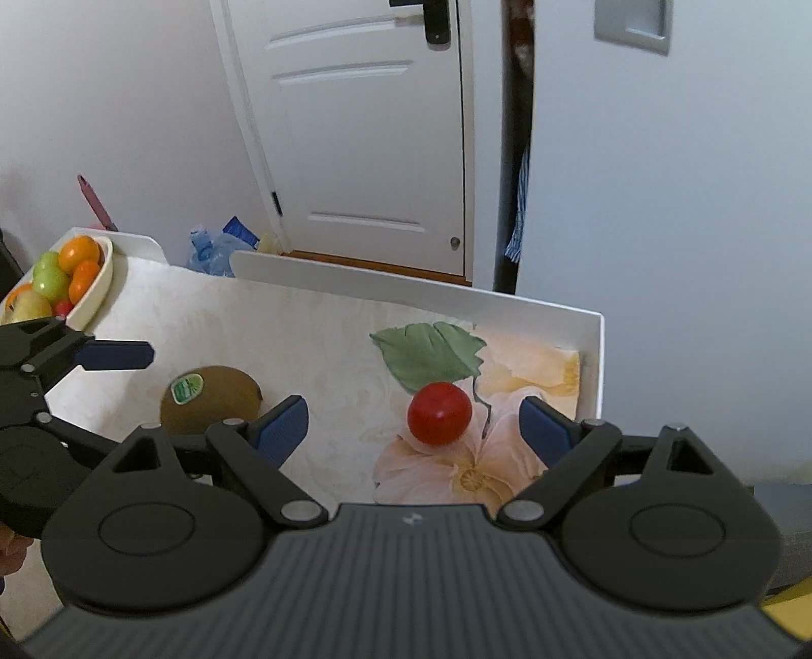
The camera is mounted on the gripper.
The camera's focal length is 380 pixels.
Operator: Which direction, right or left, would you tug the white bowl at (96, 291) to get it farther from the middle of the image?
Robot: left
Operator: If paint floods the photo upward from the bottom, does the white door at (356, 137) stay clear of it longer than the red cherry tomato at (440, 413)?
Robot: yes
